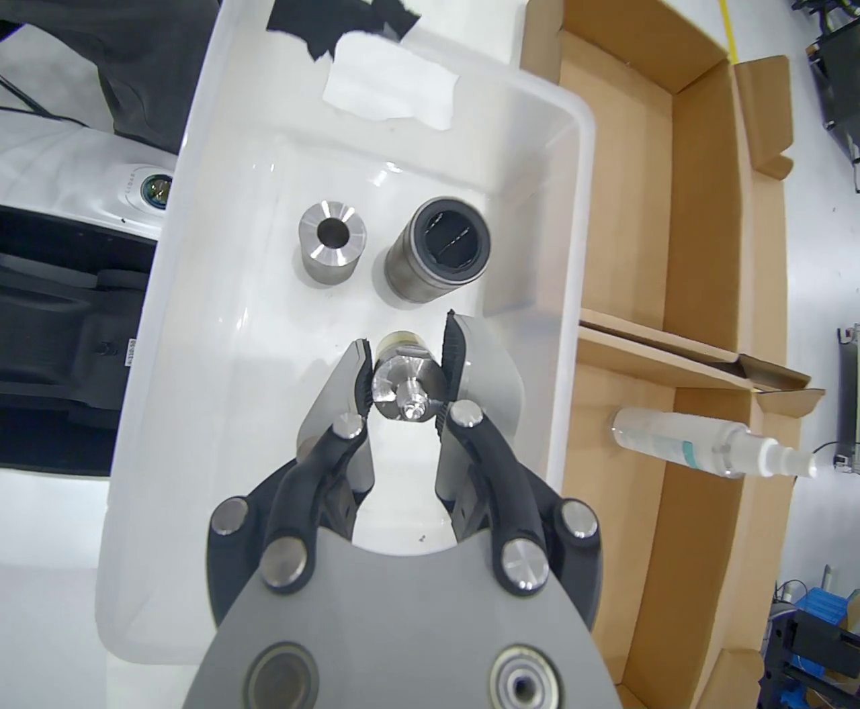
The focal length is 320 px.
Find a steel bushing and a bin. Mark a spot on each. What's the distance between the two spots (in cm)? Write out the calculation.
Steel bushing: pixel (333, 242), depth ≈ 19.3 cm
Bin: pixel (578, 201), depth ≈ 17.9 cm
Gap across the image ≈ 14.4 cm
Depth gap = 19.3 − 17.9 = 1.4 cm
Straight-line distance = √(gap across the image² + depth gap²) = √(14.4² + 1.4²) = 14.5 cm
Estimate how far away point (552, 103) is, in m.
0.177
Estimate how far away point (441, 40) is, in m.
0.155
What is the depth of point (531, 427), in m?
0.182
